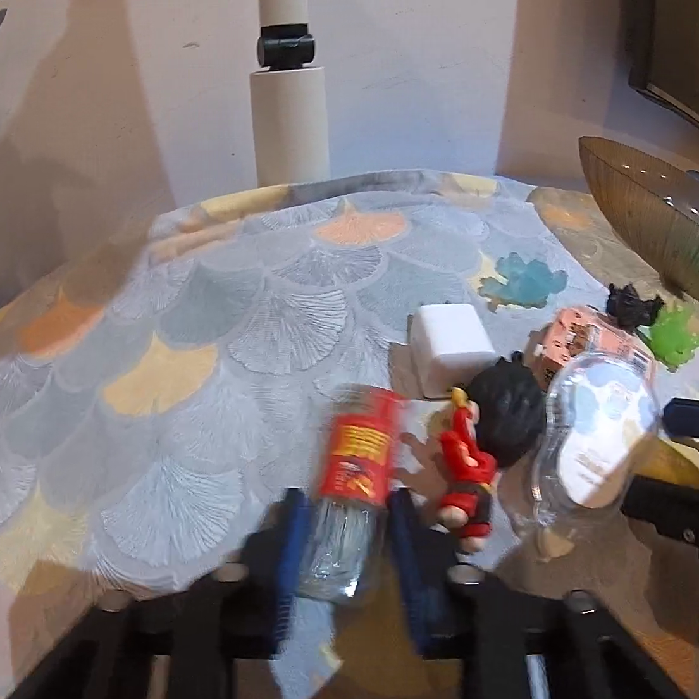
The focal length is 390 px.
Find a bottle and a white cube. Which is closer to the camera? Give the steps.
Bottle: at (337, 567), depth ≈ 10.5 cm
White cube: at (450, 345), depth ≈ 13.5 cm
Compare the depths: 10.5 < 13.5
Closer to the camera: bottle
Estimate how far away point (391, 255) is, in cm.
19.0
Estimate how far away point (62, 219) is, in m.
0.226
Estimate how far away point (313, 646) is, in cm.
9.5
